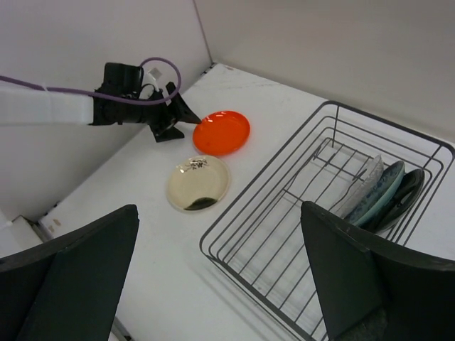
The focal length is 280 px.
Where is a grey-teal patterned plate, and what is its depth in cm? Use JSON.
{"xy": [381, 193], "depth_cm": 41.7}
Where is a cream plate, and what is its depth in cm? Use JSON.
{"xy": [200, 181], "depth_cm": 66.4}
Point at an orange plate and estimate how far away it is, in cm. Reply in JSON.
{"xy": [223, 131], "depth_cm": 73.7}
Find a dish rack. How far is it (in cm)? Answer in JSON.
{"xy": [254, 243], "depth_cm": 55.6}
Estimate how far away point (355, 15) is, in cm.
54.3
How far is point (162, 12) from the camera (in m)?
0.748
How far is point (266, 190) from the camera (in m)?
0.619
